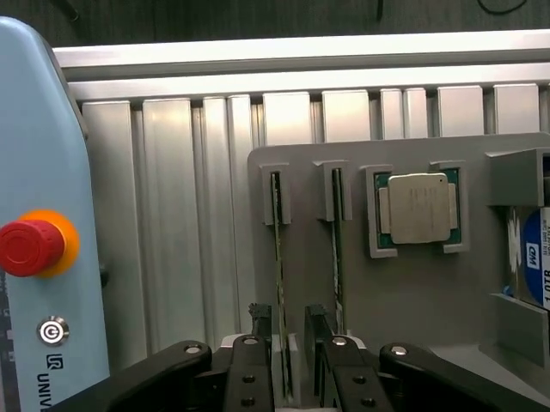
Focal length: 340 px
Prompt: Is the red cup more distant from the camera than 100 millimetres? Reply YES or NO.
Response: red cup not visible

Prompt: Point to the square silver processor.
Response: x=418, y=208

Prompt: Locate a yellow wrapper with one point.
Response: yellow wrapper not found

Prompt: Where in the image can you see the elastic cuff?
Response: not in frame

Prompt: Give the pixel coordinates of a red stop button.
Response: x=30, y=244

